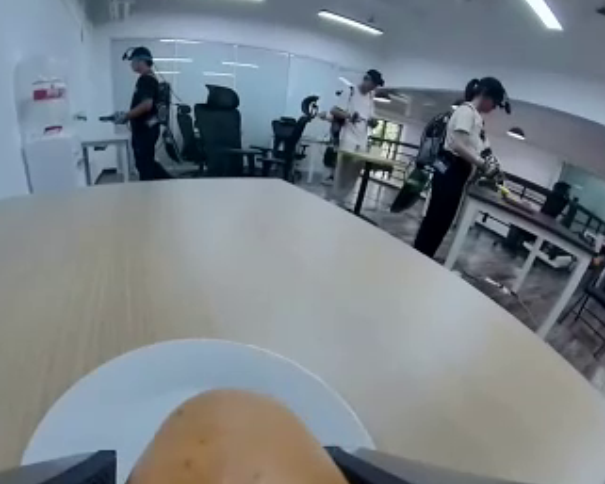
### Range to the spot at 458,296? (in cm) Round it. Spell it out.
thirty centimetres

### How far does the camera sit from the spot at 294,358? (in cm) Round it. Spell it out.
sixteen centimetres

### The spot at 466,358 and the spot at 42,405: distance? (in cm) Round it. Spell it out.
twenty-eight centimetres

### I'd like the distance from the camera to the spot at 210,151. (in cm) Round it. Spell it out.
one hundred eighty-two centimetres

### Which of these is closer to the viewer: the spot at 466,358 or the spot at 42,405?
the spot at 42,405

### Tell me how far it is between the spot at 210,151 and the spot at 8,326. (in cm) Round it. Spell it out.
one hundred eighty-six centimetres

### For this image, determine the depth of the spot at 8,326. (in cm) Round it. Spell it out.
twelve centimetres

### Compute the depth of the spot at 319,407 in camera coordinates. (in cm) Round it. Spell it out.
twelve centimetres

